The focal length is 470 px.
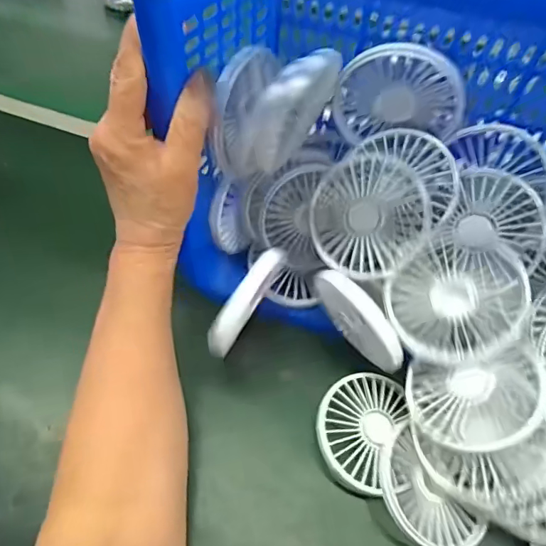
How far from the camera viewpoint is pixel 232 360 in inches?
15.91

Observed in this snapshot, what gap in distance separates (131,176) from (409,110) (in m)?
0.198

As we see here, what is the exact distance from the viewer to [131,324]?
284mm

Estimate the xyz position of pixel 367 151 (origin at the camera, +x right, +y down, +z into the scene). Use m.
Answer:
(0.071, -0.091, 0.347)

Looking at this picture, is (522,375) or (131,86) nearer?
(131,86)

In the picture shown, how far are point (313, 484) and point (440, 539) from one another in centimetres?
9.2

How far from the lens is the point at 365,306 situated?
0.318m

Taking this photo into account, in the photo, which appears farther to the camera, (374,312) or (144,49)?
(374,312)

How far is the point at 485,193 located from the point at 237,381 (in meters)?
0.243

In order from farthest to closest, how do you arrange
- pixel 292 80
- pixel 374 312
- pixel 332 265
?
1. pixel 332 265
2. pixel 374 312
3. pixel 292 80

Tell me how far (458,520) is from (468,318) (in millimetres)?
144

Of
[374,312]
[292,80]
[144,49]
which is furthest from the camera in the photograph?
[374,312]

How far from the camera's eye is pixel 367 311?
1.043 feet

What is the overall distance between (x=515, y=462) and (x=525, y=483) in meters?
0.013

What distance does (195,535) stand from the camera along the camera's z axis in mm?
332

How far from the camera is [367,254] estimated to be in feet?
1.095

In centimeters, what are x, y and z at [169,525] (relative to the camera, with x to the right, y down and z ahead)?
(-6.3, 15.4, 28.5)

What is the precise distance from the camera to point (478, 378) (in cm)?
31.1

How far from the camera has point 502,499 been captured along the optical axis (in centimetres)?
29.7

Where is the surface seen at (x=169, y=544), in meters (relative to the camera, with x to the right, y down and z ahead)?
(-0.063, 0.166, 0.285)

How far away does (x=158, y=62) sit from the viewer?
0.259 m

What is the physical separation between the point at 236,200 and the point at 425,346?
182 mm
